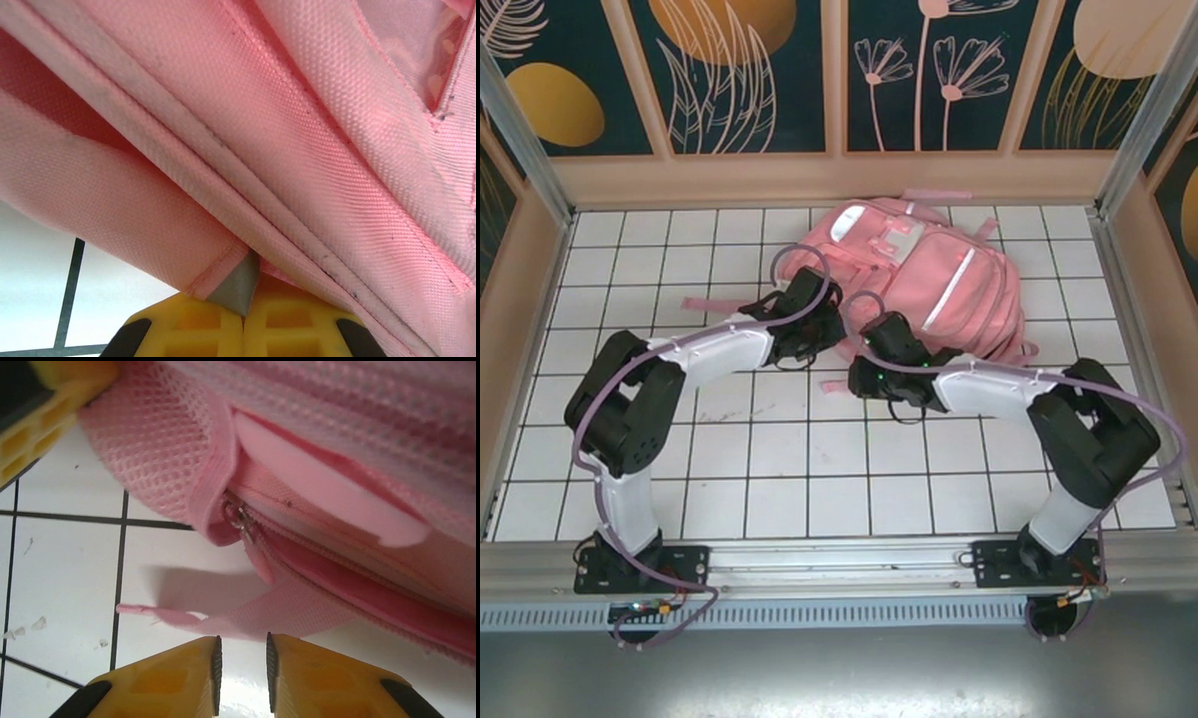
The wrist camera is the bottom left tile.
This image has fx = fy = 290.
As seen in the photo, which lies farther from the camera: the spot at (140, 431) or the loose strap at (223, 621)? the loose strap at (223, 621)
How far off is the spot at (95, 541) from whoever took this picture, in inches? about 6.7 inches
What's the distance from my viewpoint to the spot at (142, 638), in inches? about 6.1 inches
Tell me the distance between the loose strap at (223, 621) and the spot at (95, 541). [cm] about 9.2 centimetres
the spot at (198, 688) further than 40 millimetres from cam yes
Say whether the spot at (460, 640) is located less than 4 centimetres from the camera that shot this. no
